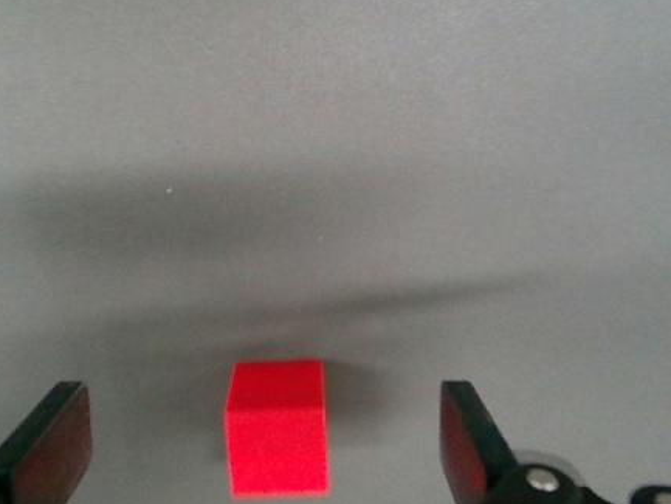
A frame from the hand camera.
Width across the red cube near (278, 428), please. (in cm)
3.5
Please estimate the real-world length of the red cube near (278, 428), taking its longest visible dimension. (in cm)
4.9
